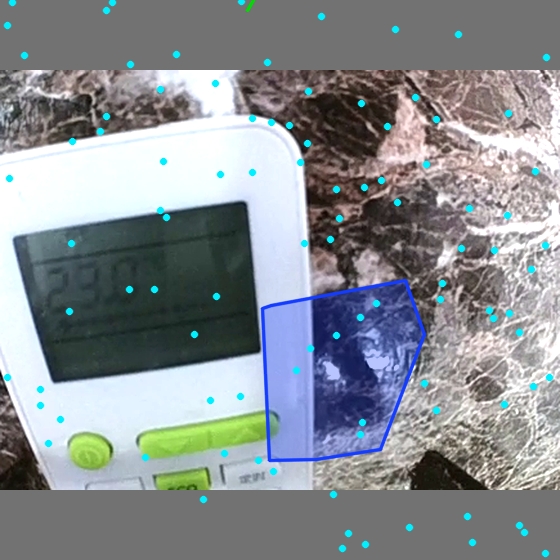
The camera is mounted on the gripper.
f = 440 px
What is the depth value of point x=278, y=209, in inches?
2.7
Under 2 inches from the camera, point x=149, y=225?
No
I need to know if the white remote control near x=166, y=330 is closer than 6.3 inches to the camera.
Yes
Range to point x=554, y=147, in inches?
3.9
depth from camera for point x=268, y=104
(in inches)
3.0
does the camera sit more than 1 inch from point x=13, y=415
Yes
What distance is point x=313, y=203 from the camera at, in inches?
3.4
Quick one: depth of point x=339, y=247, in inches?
3.5
